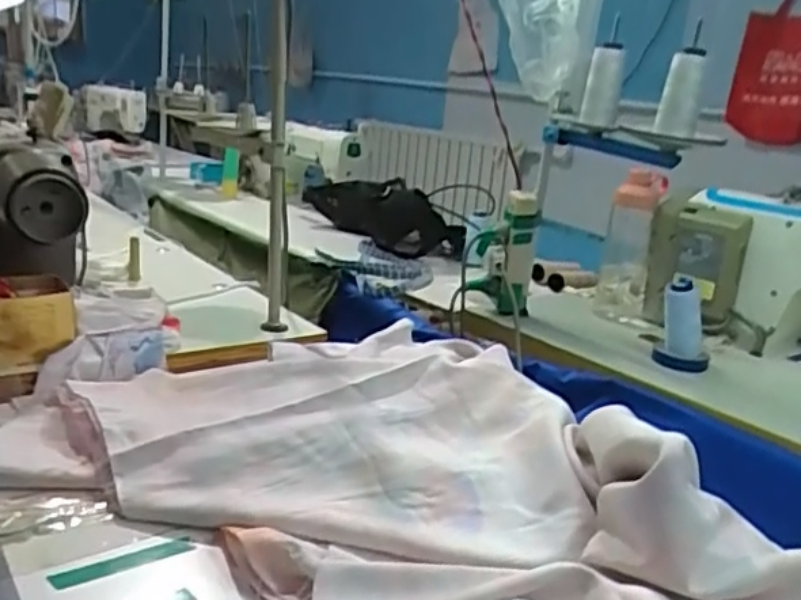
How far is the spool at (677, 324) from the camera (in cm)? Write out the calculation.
Edge pixels: (692, 279), (673, 369)
Real size ≈ 12.3 cm
Apparent size = sqrt((692 - 673)^2 + (369 - 279)^2) = 92 px
Focal length ≈ 760 px
Depth = focal length * real size / apparent size = 760 * 12.3 / 92 = 101.6 cm
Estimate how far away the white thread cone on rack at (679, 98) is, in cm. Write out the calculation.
Edge pixels: (691, 47), (672, 136)
Real size ≈ 10.6 cm
Apparent size = sqrt((691 - 672)^2 + (136 - 47)^2) = 91 px
Depth = focal length * real size / apparent size = 760 * 10.6 / 91 = 88.5 cm
